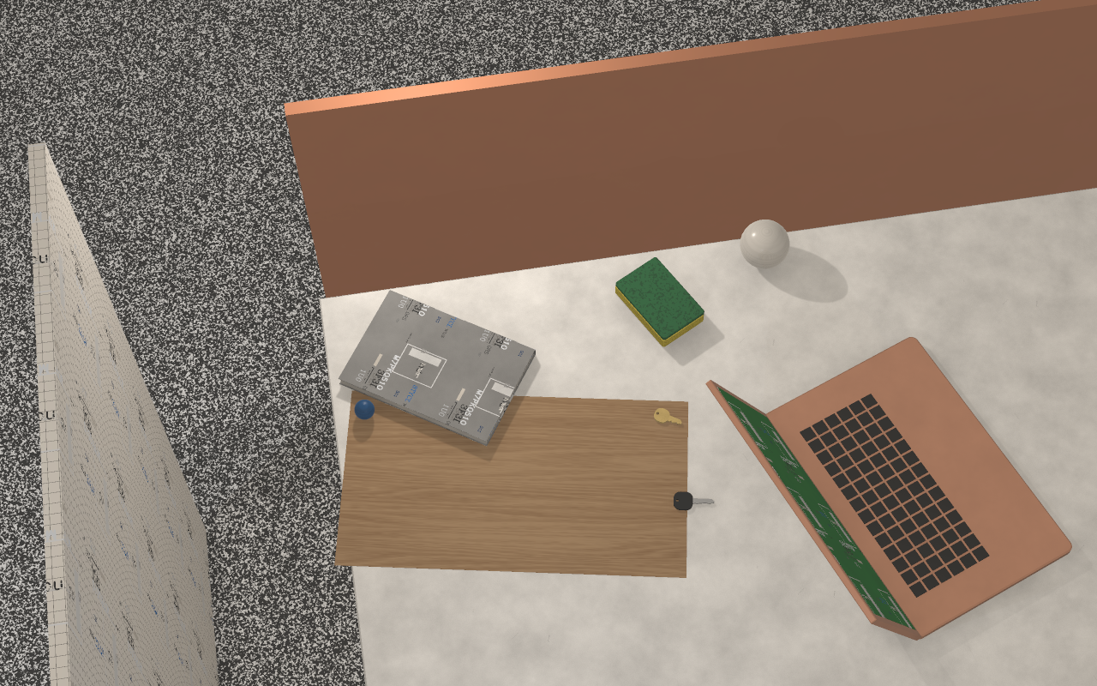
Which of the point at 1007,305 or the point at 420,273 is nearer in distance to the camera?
the point at 1007,305

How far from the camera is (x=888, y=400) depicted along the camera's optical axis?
2602mm

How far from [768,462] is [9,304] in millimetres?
1701

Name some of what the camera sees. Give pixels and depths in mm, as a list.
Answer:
- key (687, 501): 2547 mm
- laptop (902, 490): 2541 mm

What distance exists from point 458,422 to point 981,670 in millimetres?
728

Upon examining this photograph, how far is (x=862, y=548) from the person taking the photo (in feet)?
8.217

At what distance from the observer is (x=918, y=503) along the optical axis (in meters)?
2.532

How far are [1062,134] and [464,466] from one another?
1.136 metres

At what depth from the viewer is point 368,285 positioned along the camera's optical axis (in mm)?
3142

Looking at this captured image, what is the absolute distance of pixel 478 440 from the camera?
2590 mm

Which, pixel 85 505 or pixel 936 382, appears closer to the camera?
pixel 85 505

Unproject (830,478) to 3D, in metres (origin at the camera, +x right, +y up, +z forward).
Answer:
(0.361, -0.174, 2.550)

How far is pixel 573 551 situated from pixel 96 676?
646mm

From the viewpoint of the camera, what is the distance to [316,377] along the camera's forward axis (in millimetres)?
3452

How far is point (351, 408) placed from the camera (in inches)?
103.08

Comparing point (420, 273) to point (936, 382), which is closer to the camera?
point (936, 382)

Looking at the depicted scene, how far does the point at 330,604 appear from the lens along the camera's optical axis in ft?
10.679

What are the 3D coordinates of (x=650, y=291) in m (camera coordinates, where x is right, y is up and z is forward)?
(0.136, 0.068, 2.667)
